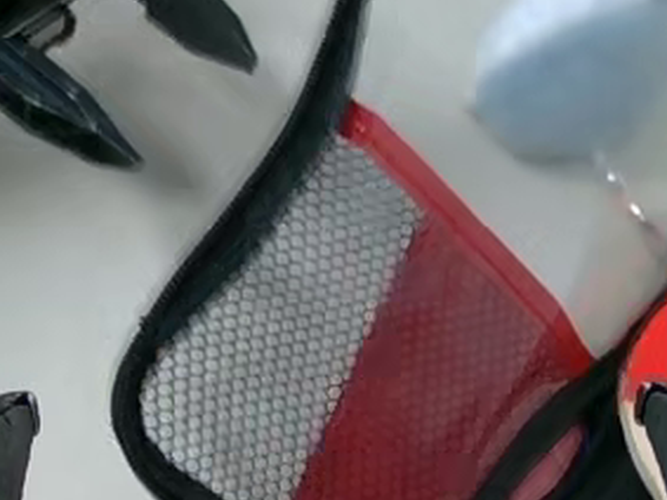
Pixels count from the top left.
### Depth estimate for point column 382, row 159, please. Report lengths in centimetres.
27 centimetres

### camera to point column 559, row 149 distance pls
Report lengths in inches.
14 inches

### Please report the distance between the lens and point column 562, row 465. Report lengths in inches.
10 inches

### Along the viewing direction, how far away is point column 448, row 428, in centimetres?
27 centimetres

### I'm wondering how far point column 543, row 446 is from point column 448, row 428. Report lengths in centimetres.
3 centimetres

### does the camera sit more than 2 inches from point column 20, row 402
yes

